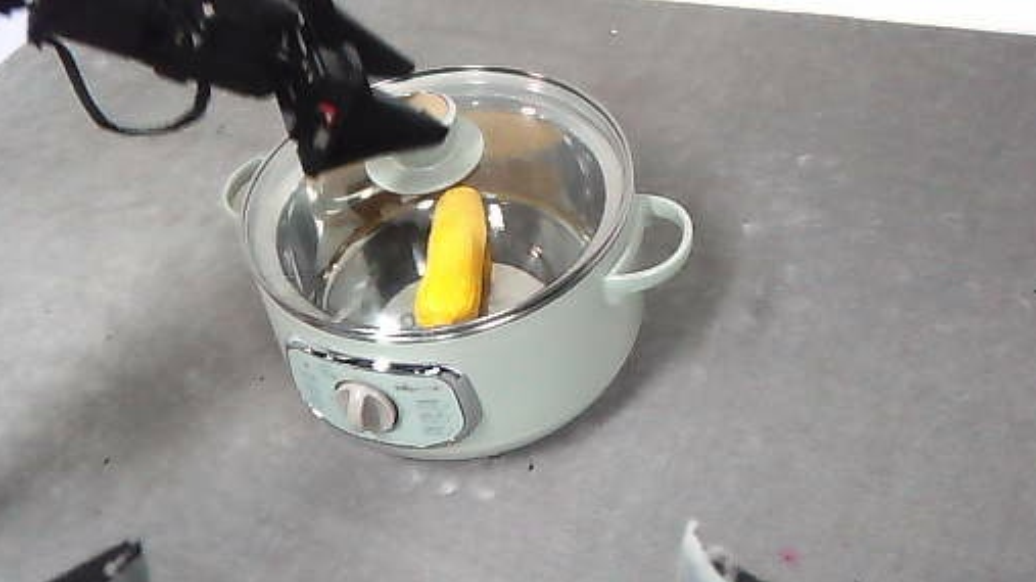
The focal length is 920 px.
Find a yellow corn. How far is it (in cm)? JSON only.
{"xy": [456, 252], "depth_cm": 59.8}
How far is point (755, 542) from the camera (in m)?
0.528
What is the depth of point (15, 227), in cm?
82.6
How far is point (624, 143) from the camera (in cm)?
54.3
